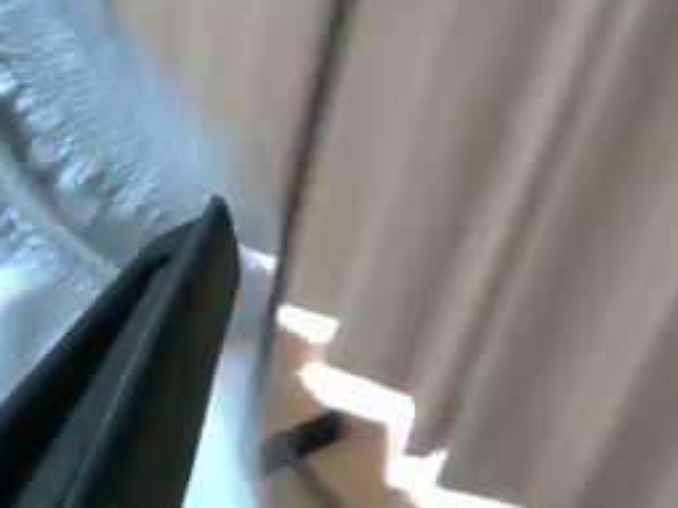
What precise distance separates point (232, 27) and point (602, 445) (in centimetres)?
75.5

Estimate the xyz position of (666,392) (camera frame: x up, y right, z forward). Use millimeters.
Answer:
(-150, 353, 892)

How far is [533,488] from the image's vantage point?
1.100 m

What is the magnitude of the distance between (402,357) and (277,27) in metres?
0.475

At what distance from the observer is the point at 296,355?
1.379 meters

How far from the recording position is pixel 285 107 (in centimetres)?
123.4

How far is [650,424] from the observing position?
921 mm

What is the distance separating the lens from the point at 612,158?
0.853 m

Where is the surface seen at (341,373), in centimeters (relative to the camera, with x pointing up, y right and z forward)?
(-18.1, 0.9, 131.6)

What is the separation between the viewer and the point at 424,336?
116.6cm

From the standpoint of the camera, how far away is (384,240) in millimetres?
1147

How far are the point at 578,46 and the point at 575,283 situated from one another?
25.7cm

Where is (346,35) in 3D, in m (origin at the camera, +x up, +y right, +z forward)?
(0.269, 0.015, 1.101)

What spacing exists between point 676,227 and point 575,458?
0.343 metres

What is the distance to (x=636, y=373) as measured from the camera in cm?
91.8

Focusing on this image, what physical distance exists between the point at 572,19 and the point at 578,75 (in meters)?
0.056

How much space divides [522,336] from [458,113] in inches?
10.83

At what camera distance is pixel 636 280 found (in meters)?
0.887
